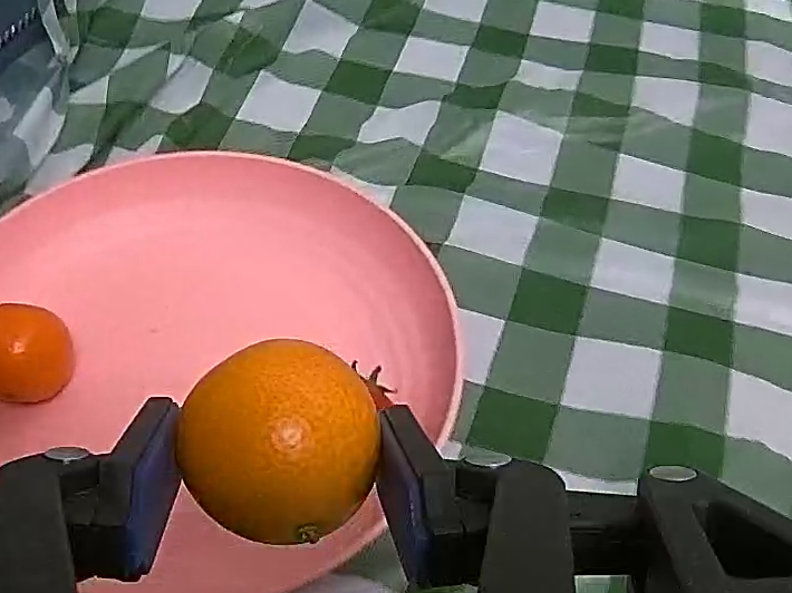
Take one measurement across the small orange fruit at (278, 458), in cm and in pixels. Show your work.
True size ≈ 3.3 cm
Edge pixels: (278, 340), (278, 544)
Size in the image = 544 - 340 = 204 px
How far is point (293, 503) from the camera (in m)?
0.120
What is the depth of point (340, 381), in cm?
12.9
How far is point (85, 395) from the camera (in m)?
0.289
